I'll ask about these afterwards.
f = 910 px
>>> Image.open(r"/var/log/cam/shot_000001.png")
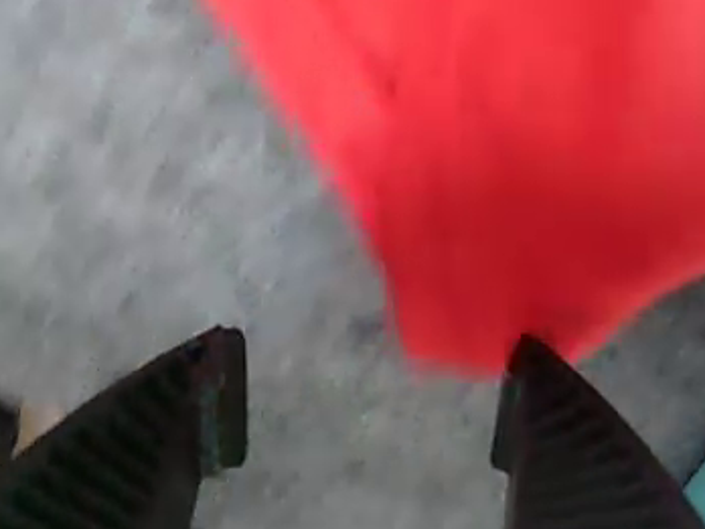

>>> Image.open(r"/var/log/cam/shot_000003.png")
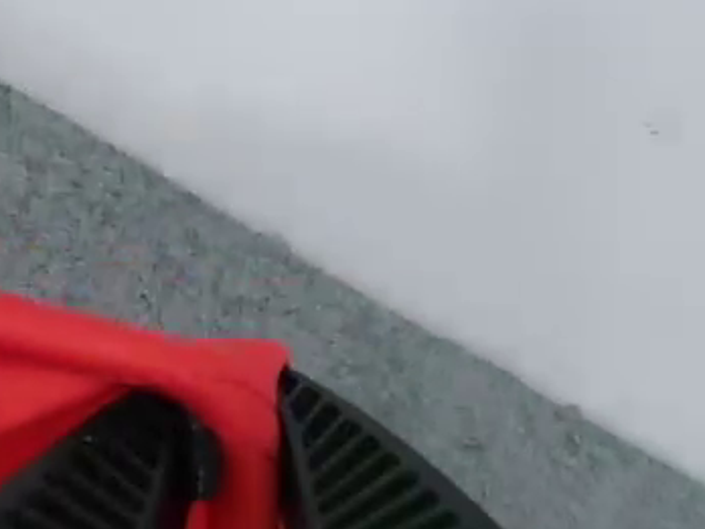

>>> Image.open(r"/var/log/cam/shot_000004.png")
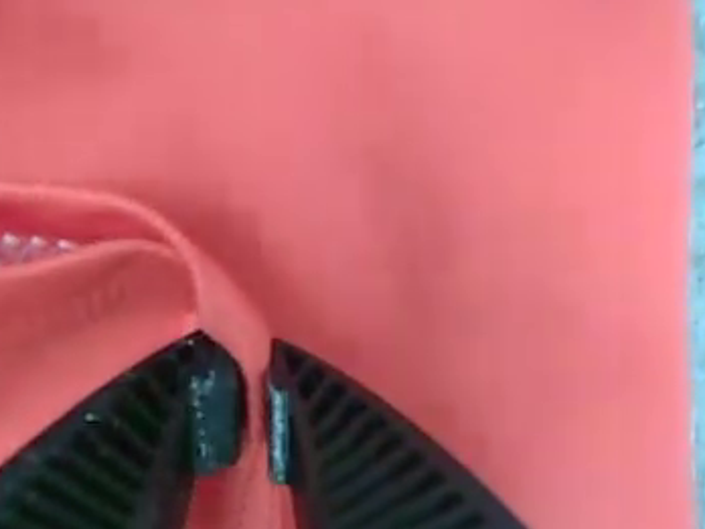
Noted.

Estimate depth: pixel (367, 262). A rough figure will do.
~16 centimeters.

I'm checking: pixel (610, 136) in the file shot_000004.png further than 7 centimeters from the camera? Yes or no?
Yes.

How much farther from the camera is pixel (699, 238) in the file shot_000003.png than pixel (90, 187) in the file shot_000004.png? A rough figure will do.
20 centimeters.

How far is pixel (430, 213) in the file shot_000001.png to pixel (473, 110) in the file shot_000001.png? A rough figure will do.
~2 centimeters.

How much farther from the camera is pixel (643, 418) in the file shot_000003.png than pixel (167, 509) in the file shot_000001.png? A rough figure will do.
29 centimeters.

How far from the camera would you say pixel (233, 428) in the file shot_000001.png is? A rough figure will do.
~13 centimeters.

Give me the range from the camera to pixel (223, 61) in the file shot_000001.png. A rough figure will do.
~15 centimeters.

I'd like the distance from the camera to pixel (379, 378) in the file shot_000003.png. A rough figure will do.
~35 centimeters.

